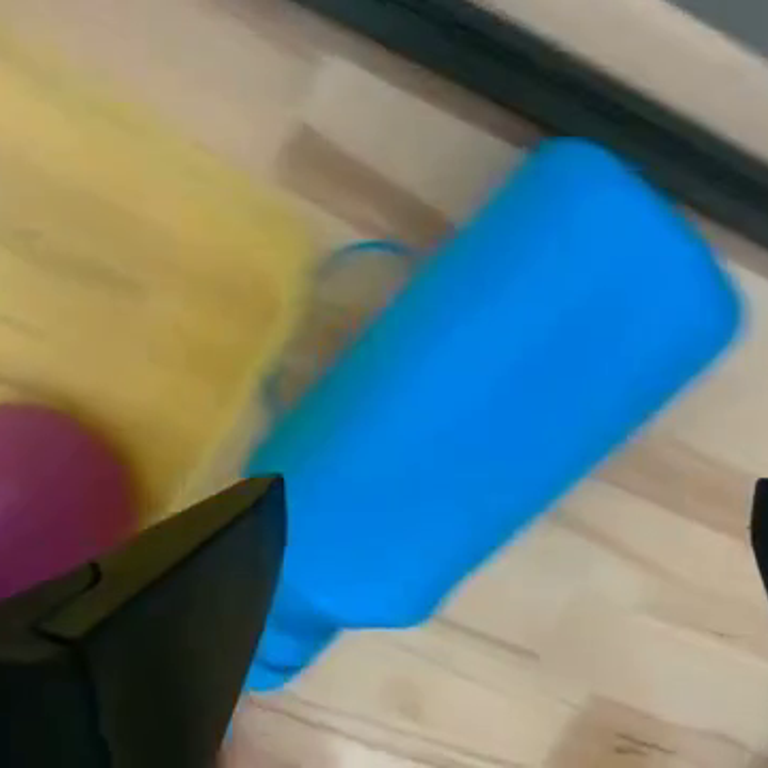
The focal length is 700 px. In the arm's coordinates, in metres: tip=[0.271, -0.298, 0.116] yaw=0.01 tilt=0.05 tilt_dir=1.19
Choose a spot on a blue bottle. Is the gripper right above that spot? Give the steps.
Blue bottle: at (498, 385)
Spot straight below the gripper: (491, 379)
Offset right in the picture ≈ 0.002 m
Offset up in the picture ≈ -0.002 m
Picture right, in the arm's axes = (cos(yaw), sin(yaw)) = (cos(0.01), sin(0.01)) = (1.000, 0.010)
Picture up, in the arm's axes = (-sin(yaw), cos(yaw)) = (-0.010, 1.000)
Move = offset right × picture right + offset up × picture up = 0.002 × (1.000, 0.010) + (-0.002) × (-0.010, 1.000) = (0.002, -0.002) m
New position = tip + move = (0.271, -0.298) + (0.002, -0.002) = (0.273, -0.300) m
Length of the move = √(0.002² + (-0.002)²) = 0.003 m
Lined up (within 0.02 m)? 0.003 < 0.02, so yes
